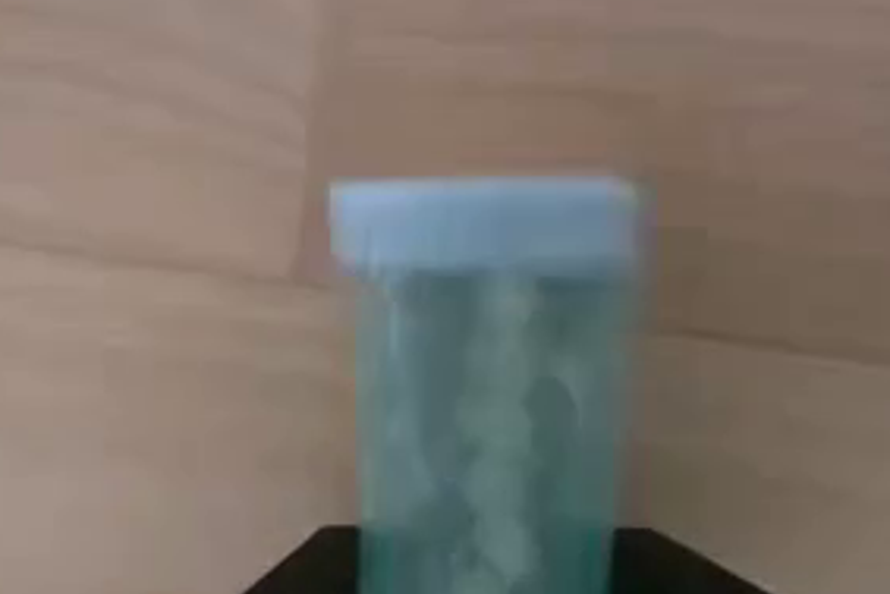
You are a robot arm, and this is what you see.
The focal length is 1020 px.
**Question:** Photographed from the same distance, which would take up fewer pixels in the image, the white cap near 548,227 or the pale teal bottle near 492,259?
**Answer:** The white cap.

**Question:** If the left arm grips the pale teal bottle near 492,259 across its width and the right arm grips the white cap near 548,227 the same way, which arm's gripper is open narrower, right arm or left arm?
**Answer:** Right arm.

